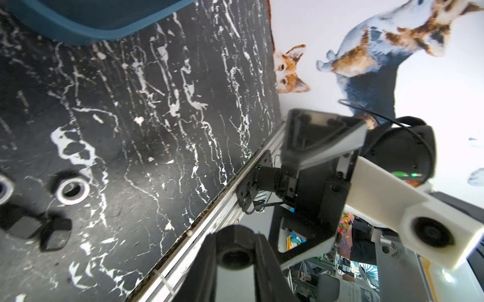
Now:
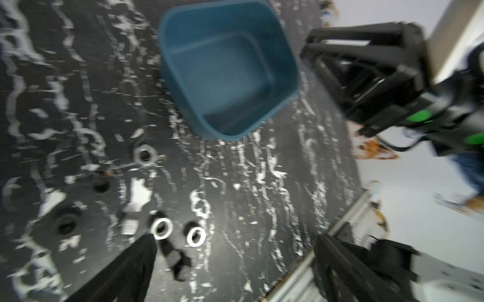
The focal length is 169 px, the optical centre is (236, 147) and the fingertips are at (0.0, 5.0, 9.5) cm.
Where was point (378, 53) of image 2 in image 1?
out of view
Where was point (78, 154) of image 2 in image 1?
out of view
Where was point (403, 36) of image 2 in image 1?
out of view
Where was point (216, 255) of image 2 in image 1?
[118, 205]
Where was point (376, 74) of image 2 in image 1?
out of view
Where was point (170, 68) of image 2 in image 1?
out of view
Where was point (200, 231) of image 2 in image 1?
[79, 183]
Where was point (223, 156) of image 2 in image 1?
[106, 76]
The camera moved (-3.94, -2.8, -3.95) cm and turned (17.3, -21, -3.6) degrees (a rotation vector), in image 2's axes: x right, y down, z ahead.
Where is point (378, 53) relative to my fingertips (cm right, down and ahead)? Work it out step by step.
In image 1: out of view, so can't triangulate
Depth by eye ≈ 16.6 cm
Right of the camera ≈ 13.9 cm
Down from the camera ≈ -8.6 cm
From the fingertips = (right, down, depth) − fingertips = (13.9, -8.6, 16.6) − (0.0, 5.0, 9.5) = (13.9, -13.6, 7.1) cm
Between the fingers? no
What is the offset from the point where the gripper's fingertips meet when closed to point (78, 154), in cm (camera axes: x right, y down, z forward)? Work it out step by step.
In image 1: out of view, so can't triangulate
Depth by eye ≈ 17.9 cm
Right of the camera = (x − centre x) × depth / focal length = (78 − 236) × 17.9 / 169 = -16.7 cm
Down from the camera = (y − centre y) × depth / focal length = (154 − 147) × 17.9 / 169 = 0.7 cm
From the fingertips = (right, down, depth) − fingertips = (-16.7, 0.7, 17.9) − (0.0, 5.0, 9.5) = (-16.7, -4.3, 8.4) cm
Between the fingers? no
